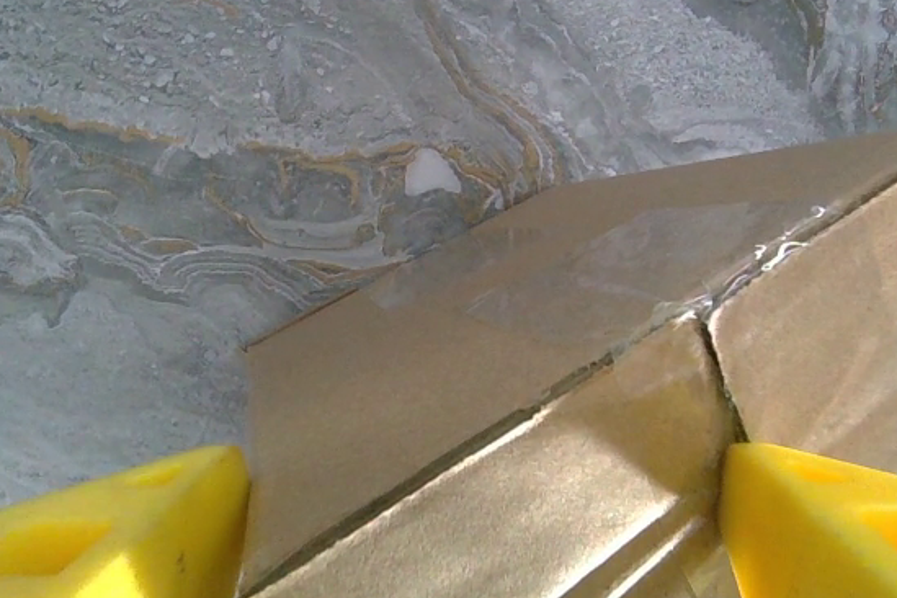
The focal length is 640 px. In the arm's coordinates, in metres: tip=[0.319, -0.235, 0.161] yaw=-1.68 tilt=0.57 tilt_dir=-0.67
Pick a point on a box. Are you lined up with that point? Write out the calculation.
Box: pixel (481, 401)
Spot straight below the gripper: (481, 479)
Error right in the picture ≈ -0.002 m
Error up in the picture ≈ 0.013 m
Picture right, in the arm's axes = (cos(yaw), sin(yaw)) = (cos(-1.68), sin(-1.68)) = (-0.109, -0.994)
Picture up, in the arm's axes = (-sin(yaw), cos(yaw)) = (0.994, -0.109)
Move = error right * picture right + error up * picture up = -0.002 * (-0.109, -0.994) + 0.013 * (0.994, -0.109) = (0.013, 0.001) m
Target = tip + move = (0.319, -0.235) + (0.013, 0.001) = (0.332, -0.234) m
Distance to move = sqrt(0.013^2 + 0.001^2) = 0.013 m
Lined up (within 0.02 m)? 0.013 < 0.02, so yes
